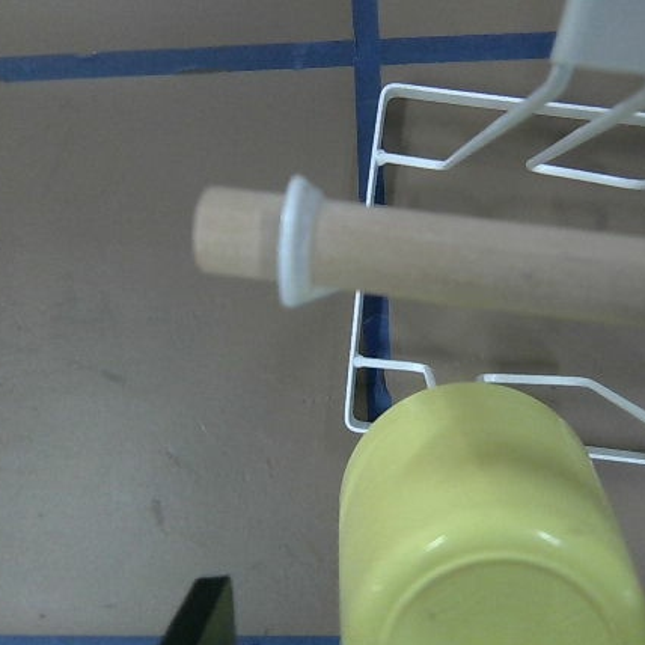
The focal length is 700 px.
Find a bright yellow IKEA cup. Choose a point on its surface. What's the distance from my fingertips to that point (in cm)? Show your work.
Where the fingertips would meet: at (443, 593), depth ≈ 16.0 cm
Bright yellow IKEA cup: at (489, 583), depth ≈ 12.1 cm
Forward = object depth - fingertip depth = 12.1 - 16.0 = -3.9 cm
Right of the fingertips ≈ 0.5 cm
Down from the fingertips ≈ -1.6 cm
Distance = √(forward² + right² + down²) = √((-3.9)² + 0.5² + (-1.6)²) = 4.2 cm
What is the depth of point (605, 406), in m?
0.276
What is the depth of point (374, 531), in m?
0.137
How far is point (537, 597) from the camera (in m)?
0.121
